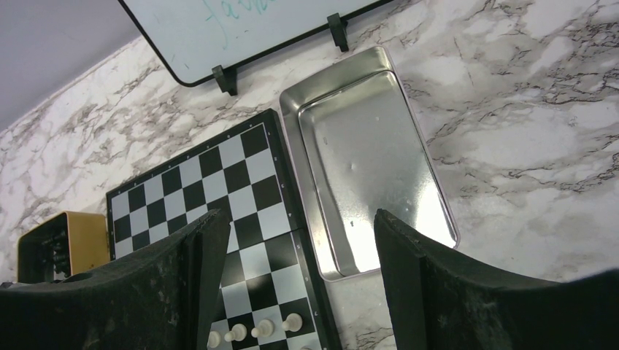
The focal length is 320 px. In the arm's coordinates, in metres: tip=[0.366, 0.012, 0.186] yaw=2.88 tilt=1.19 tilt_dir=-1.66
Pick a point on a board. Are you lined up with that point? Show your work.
Board: at (231, 175)
Going straight down, the gripper lands at: (379, 241)
Error right in the image ≈ -0.159 m
Error up in the image ≈ 0.081 m
Image right, in the arm's axes = (cos(yaw), sin(yaw)) = (cos(2.88), sin(2.88)) = (-0.966, 0.259)
Image up, in the arm's axes = (-sin(yaw), cos(yaw)) = (-0.259, -0.966)
Move = error right · image right + error up · image up = -0.159 · (-0.966, 0.259) + 0.081 · (-0.259, -0.966) = (0.133, -0.119) m
Goal = tip + move = (0.366, 0.012) + (0.133, -0.119) = (0.499, -0.107) m
Distance to move = √(0.133² + (-0.119)²) = 0.178 m
Lined up (within 0.02 m)? 0.178 ≥ 0.02, so no
